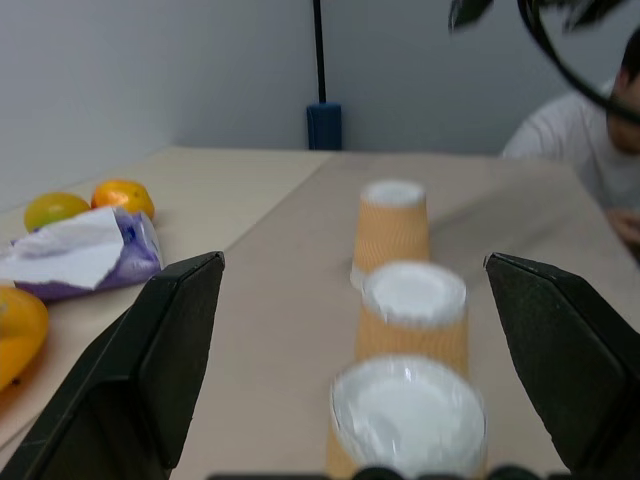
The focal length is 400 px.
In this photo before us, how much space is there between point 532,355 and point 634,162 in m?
1.047

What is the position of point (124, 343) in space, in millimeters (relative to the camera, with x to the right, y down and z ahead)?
(-32, 16, 63)

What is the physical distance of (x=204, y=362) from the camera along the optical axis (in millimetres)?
88

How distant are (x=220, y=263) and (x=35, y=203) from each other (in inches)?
17.25

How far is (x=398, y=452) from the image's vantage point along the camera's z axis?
0.116 meters

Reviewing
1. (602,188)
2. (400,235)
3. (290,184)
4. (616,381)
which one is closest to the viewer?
(616,381)

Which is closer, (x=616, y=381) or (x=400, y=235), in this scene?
(x=616, y=381)

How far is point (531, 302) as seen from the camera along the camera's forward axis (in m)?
0.083

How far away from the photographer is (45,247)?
1.130ft

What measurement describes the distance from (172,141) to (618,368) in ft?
3.121

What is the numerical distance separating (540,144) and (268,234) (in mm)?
750

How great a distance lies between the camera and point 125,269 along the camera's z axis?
1.159 feet

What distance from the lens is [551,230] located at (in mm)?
423

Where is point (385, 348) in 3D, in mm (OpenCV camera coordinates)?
(30, 50, 186)

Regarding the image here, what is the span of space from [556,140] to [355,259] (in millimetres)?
785

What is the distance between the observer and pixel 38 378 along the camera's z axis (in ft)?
0.869

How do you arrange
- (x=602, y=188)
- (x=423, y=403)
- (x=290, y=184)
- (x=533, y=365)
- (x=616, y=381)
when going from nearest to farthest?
(x=616, y=381) < (x=533, y=365) < (x=423, y=403) < (x=290, y=184) < (x=602, y=188)

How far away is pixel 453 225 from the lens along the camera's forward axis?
448 mm

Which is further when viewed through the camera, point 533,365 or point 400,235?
point 400,235

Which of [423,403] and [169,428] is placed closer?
[169,428]

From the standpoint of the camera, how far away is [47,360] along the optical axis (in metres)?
0.281

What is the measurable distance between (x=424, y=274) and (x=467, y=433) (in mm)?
96

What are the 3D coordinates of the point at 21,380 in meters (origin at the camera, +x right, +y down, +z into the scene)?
(-0.203, 0.093, 0.263)
